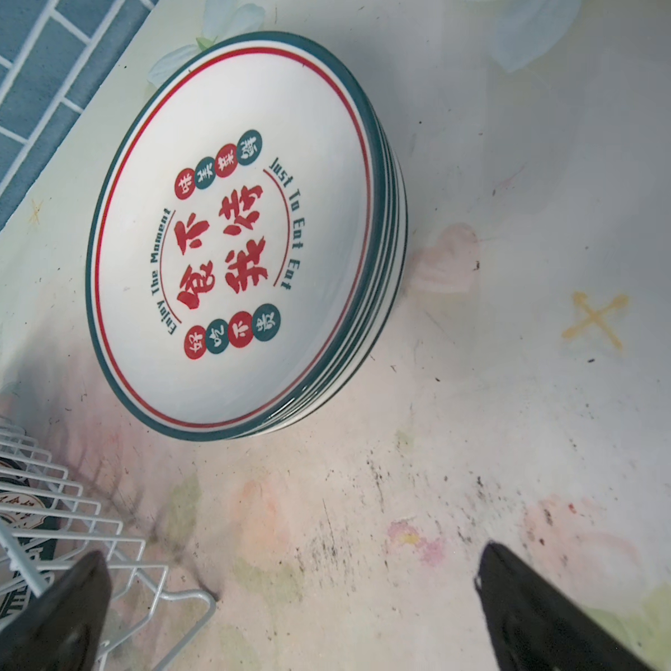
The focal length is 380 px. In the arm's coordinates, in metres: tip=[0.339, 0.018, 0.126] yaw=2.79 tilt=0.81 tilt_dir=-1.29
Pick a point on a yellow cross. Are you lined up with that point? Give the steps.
Yellow cross: at (618, 303)
Spot straight below the gripper: (406, 490)
Error right in the image: about 0.091 m
Error up in the image: about 0.077 m
Image right, in the arm's axes = (cos(yaw), sin(yaw)) = (cos(2.79), sin(2.79)) = (-0.939, 0.344)
Image up, in the arm's axes = (-sin(yaw), cos(yaw)) = (-0.344, -0.939)
Move = error right * image right + error up * image up = 0.091 * (-0.939, 0.344) + 0.077 * (-0.344, -0.939) = (-0.112, -0.041) m
Target = tip + move = (0.339, 0.018) + (-0.112, -0.041) = (0.227, -0.023) m
Length of the move = sqrt((-0.112)^2 + (-0.041)^2) = 0.119 m
Lined up (within 0.02 m)? 0.119 >= 0.02, so no
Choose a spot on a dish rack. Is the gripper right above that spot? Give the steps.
Dish rack: at (36, 492)
Spot straight below the gripper: (406, 490)
Error right in the image: about -0.270 m
Error up in the image: about -0.018 m
Image right, in the arm's axes = (cos(yaw), sin(yaw)) = (cos(2.79), sin(2.79)) = (-0.939, 0.344)
Image up, in the arm's axes = (-sin(yaw), cos(yaw)) = (-0.344, -0.939)
Move = error right * image right + error up * image up = -0.270 * (-0.939, 0.344) + (-0.018) * (-0.344, -0.939) = (0.260, -0.076) m
Target = tip + move = (0.339, 0.018) + (0.260, -0.076) = (0.599, -0.058) m
Length of the move = sqrt(0.260^2 + (-0.076)^2) = 0.271 m
Lined up (within 0.02 m)? 0.271 >= 0.02, so no
